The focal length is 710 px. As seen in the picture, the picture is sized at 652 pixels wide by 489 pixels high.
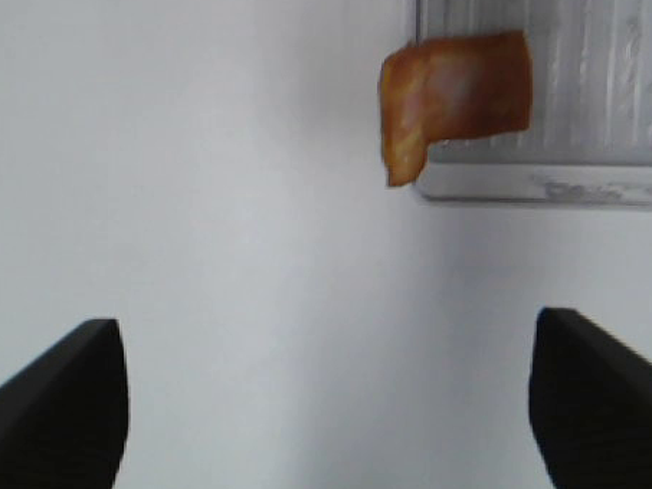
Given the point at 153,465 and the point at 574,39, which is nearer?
the point at 574,39

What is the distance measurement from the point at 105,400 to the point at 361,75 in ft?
0.698

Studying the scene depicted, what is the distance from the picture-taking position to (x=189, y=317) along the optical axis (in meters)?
0.330

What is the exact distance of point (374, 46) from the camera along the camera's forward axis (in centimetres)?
29.2

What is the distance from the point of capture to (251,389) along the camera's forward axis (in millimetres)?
338

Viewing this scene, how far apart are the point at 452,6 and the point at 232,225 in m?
0.133

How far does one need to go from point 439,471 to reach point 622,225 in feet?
0.462

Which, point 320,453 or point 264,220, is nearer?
point 264,220

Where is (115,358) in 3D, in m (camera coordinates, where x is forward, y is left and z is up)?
(0.117, 0.034, -0.018)

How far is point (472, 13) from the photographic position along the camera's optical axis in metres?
0.287

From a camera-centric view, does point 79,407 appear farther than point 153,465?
No

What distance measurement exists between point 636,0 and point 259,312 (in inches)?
8.18

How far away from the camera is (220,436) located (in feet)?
1.136

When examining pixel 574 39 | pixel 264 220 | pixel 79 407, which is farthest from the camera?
pixel 264 220

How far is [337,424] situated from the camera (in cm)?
34.1

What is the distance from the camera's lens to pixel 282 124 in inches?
11.93

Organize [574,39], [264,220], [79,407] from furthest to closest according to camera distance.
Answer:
[264,220] → [574,39] → [79,407]

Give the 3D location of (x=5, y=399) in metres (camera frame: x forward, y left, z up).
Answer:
(0.092, 0.040, -0.019)

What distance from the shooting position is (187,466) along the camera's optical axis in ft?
1.153

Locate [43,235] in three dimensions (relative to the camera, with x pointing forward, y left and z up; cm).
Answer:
(32.2, 12.7, 0.4)

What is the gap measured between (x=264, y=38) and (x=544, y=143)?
127mm

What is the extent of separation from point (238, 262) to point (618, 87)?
0.179 m

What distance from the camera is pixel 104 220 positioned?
1.047ft
